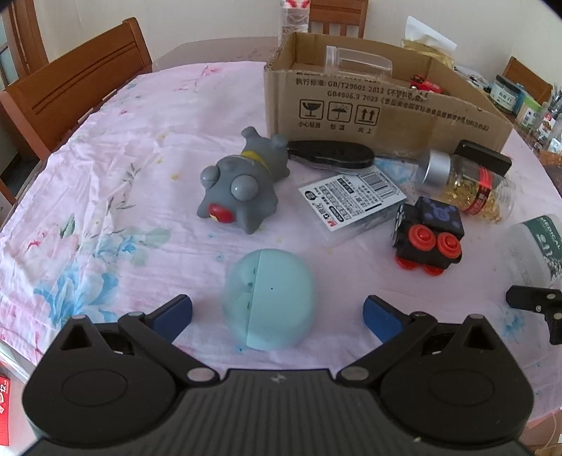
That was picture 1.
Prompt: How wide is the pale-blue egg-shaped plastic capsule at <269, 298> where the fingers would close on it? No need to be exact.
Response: 47 mm

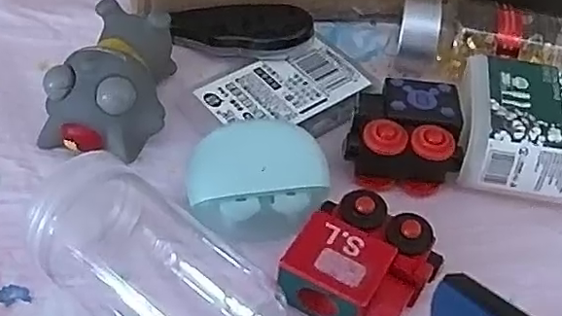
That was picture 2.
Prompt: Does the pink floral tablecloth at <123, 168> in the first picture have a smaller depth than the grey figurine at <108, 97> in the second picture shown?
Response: yep

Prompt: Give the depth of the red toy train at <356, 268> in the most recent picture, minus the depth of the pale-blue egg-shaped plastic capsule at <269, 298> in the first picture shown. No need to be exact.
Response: 131 mm

